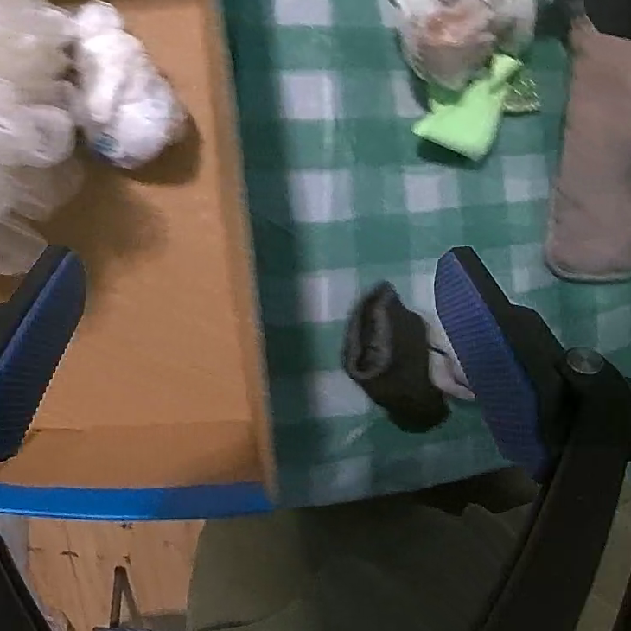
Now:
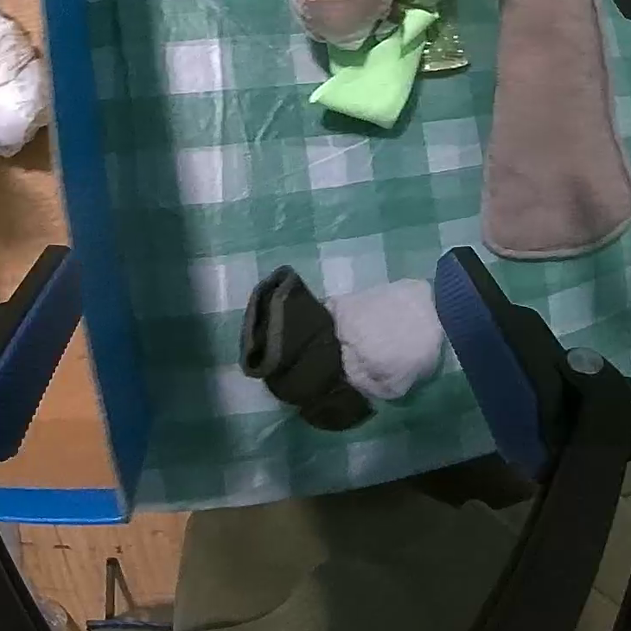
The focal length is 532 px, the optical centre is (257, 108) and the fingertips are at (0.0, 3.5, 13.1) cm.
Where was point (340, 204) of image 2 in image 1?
[431, 226]
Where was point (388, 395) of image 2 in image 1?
[468, 398]
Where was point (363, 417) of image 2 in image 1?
[440, 420]
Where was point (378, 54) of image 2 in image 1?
[471, 94]
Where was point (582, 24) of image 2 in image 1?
out of view
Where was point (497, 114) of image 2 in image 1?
[565, 152]
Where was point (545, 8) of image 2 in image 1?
[610, 60]
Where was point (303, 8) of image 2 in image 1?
[418, 50]
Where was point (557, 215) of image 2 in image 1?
[609, 243]
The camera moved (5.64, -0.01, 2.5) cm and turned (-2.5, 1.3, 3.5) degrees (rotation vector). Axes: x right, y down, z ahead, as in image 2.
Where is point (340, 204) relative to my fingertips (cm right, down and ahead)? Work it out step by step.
Same point in image 1: (431, 226)
Lens distortion: too large to triangulate
Depth by eye ≈ 28.3 cm
Right of the camera = (x - centre x) * depth / focal length = (340 - 257) * 28.3 / 532 = 4.4 cm
Down from the camera = (y - centre y) * depth / focal length = (204 - 108) * 28.3 / 532 = 5.1 cm
Offset = (right, down, depth) - fingertips = (4.4, 5.1, 28.3) - (0.0, 3.5, 13.1) = (4.4, 1.6, 15.2) cm
If I closed now, would that point be between the fingertips? no
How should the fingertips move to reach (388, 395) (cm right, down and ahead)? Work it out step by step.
Same point in image 1: (468, 398)
Lens distortion: too large to triangulate
Depth by eye ≈ 22.4 cm
Right of the camera ≈ 6.3 cm
Down from the camera ≈ 13.9 cm
Offset = (right, down, depth) - fingertips = (6.3, 13.9, 22.4) - (0.0, 3.5, 13.1) = (6.3, 10.4, 9.3) cm
If I closed now, would that point be between the fingertips? no
